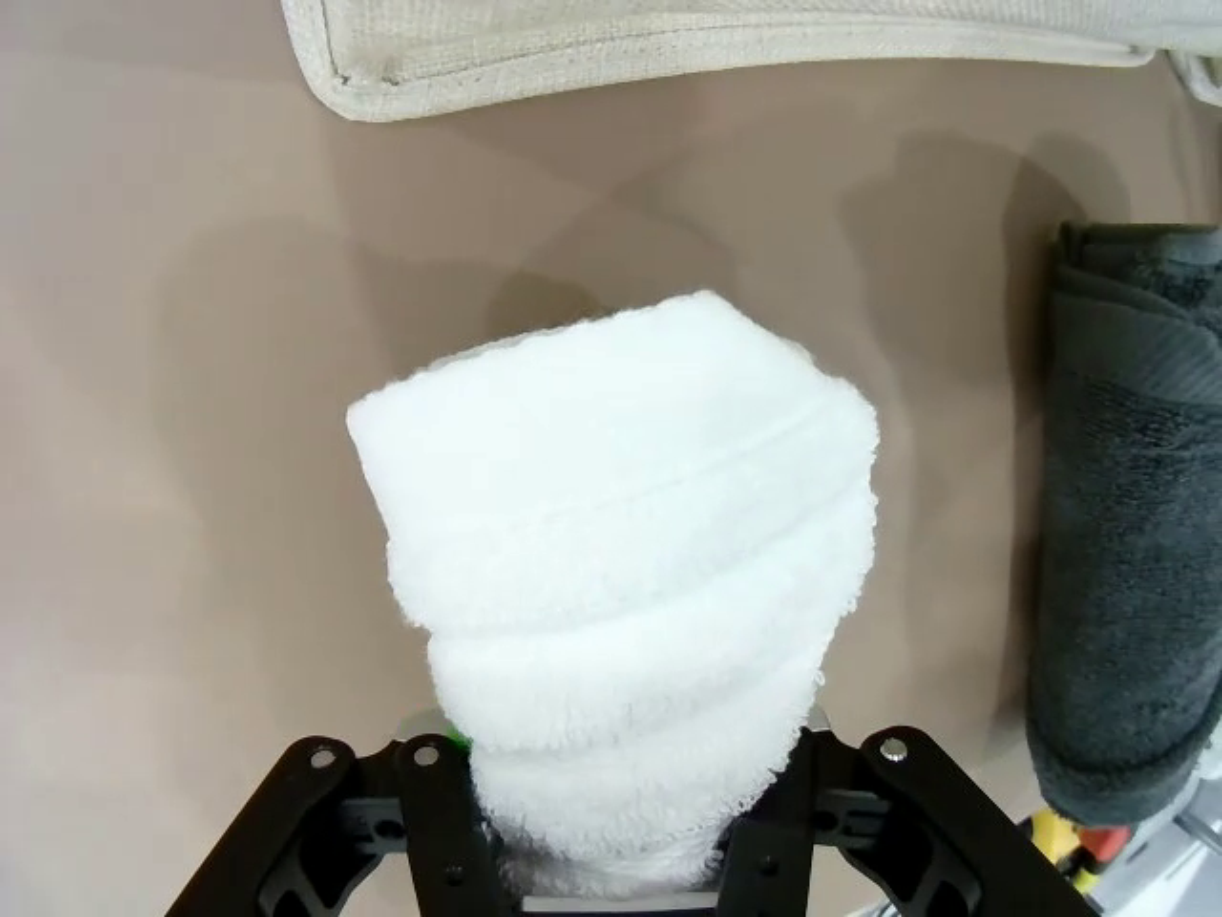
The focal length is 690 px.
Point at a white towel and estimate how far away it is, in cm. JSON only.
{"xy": [625, 501], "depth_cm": 8.5}
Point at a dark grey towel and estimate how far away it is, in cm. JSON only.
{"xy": [1127, 663], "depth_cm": 15.8}
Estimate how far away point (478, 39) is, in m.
0.118
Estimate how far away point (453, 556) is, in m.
0.087
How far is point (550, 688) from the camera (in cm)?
8.9
